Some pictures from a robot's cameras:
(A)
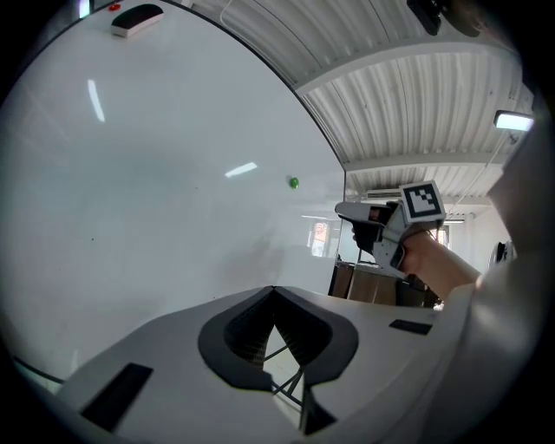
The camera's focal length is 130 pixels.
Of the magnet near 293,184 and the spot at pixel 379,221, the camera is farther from the magnet near 293,184.
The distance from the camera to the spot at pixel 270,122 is 28 cm.
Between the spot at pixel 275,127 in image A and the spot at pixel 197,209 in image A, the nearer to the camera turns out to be the spot at pixel 197,209 in image A.
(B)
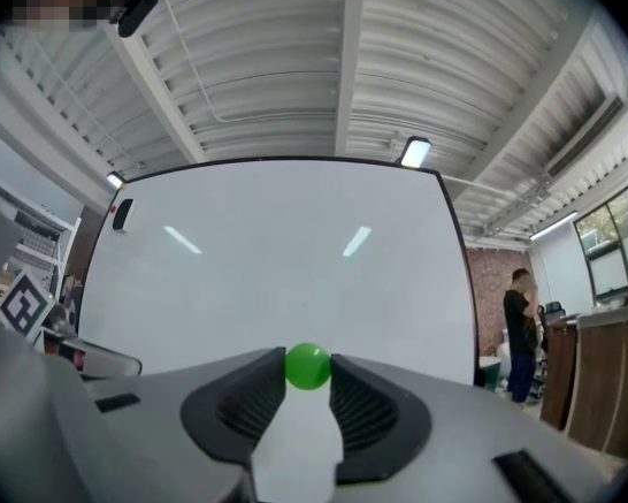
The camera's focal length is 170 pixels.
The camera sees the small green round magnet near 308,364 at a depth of 9 cm.
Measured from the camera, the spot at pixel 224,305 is 33 cm away.
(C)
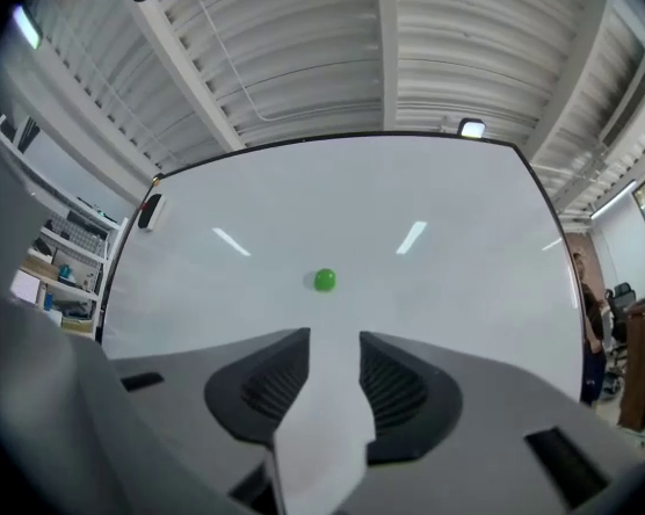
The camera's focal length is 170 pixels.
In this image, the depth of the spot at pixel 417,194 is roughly 27 cm.
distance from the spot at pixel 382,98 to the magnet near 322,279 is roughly 155 cm
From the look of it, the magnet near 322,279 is 25 cm from the camera.
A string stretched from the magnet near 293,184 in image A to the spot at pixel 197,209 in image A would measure 25 cm.
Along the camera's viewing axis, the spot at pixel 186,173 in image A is 17 cm out.
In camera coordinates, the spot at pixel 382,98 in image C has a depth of 101 cm.
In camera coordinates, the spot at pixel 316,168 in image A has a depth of 46 cm.
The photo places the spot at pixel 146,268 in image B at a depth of 35 cm.
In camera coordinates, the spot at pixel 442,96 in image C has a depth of 94 cm.
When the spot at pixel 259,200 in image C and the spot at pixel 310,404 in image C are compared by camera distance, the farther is the spot at pixel 259,200 in image C.
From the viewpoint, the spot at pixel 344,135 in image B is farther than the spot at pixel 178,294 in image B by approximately 107 cm.
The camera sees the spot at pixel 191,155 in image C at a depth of 179 cm.
